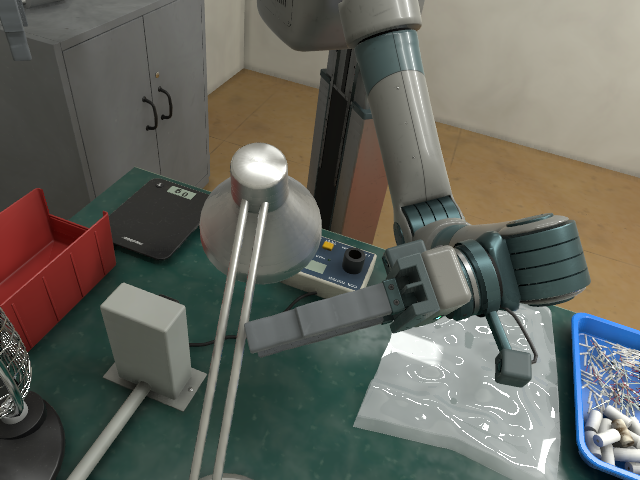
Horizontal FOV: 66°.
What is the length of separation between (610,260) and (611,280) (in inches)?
5.81

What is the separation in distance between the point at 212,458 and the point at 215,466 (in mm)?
321

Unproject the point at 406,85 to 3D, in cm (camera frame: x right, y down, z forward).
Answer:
(12.8, -22.8, 72.6)

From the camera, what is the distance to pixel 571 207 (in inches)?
102.72

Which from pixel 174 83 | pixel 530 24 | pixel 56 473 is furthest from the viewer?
pixel 530 24

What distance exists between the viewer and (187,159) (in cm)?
209.8

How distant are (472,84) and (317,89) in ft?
3.265

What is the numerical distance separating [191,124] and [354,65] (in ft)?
3.689

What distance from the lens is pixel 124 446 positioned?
0.681 metres

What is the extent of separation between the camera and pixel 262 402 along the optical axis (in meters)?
0.754

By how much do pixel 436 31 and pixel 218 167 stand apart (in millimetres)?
1486

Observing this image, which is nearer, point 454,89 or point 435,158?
point 435,158

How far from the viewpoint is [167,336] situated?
0.636 metres

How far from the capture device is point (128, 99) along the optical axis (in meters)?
1.599

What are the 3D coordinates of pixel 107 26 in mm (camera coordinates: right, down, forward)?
(-608, -610, 1406)

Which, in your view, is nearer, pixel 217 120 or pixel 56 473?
pixel 56 473

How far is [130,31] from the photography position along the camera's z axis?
4.936 ft

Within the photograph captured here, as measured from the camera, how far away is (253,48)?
129.21 inches

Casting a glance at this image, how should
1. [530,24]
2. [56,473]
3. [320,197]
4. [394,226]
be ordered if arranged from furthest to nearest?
1. [530,24]
2. [320,197]
3. [394,226]
4. [56,473]

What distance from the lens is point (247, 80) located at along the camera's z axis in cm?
326.2

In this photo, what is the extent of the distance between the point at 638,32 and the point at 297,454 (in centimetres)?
279.7

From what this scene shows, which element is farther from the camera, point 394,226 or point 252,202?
point 394,226

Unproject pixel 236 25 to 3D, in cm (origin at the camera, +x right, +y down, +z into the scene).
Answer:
(-52.7, -135.5, 310.6)
